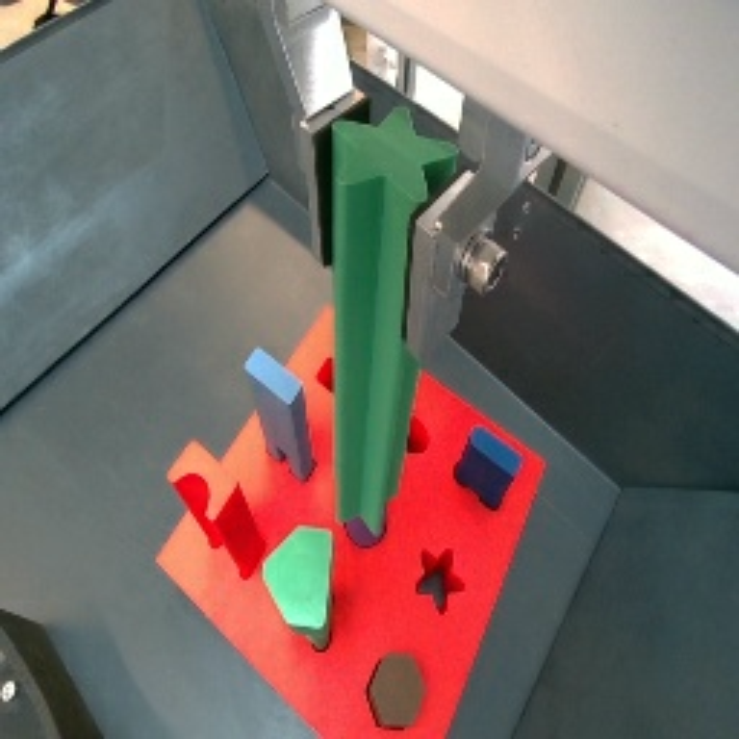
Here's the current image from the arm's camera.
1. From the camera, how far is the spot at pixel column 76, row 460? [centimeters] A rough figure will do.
43 centimeters
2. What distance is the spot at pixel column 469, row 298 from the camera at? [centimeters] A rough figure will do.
46 centimeters
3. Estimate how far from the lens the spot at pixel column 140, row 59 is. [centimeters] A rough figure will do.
51 centimeters
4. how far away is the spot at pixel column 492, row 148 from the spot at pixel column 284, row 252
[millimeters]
464 millimeters
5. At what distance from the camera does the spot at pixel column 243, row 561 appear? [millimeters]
323 millimeters
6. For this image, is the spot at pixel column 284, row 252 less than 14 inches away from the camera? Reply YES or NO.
NO
